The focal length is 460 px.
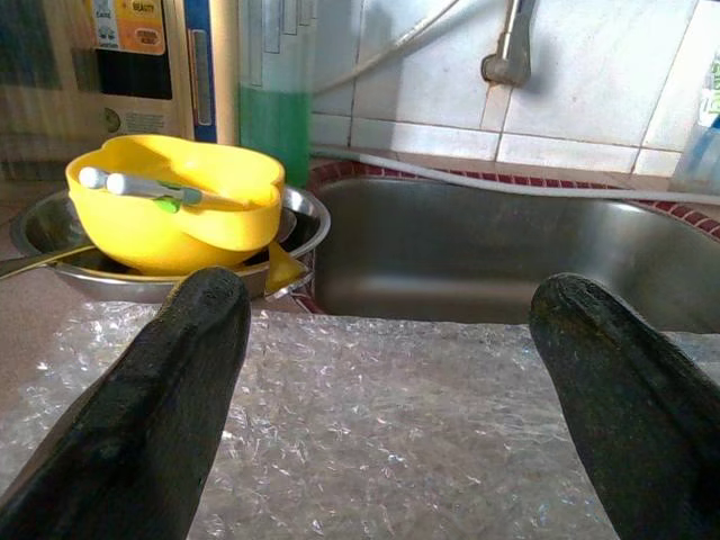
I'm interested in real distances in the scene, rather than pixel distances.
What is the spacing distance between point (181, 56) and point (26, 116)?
0.380 ft

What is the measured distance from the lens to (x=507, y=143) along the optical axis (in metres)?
0.573

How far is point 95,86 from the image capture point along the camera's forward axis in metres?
0.345

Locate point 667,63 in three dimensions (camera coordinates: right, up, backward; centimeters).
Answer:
(36.6, 24.8, -54.4)

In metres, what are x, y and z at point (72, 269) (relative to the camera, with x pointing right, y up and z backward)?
(-0.125, 0.000, -0.194)

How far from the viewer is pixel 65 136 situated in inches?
13.27

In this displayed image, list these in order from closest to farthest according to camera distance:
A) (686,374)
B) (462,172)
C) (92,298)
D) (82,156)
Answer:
(686,374) → (92,298) → (82,156) → (462,172)

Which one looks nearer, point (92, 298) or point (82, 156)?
point (92, 298)

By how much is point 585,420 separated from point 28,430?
0.153 meters

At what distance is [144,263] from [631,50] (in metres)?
0.588

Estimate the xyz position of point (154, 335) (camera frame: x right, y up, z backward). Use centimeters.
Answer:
(-3.4, -1.1, -7.3)

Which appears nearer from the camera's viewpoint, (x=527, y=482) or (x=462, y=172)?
(x=527, y=482)

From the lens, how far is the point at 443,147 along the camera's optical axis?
22.39 inches

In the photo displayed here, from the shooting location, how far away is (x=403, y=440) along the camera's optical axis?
146 mm

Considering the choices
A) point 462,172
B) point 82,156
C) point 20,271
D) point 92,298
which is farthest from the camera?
point 462,172

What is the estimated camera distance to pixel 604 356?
0.076 metres

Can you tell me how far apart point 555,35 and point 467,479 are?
21.31 inches

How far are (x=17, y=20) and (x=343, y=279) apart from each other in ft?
1.121

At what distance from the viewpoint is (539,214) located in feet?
1.710

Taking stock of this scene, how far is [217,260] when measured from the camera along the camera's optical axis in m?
0.207

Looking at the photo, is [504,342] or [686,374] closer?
[686,374]

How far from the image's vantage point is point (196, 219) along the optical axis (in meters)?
0.194

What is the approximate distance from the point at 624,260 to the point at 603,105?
0.197m
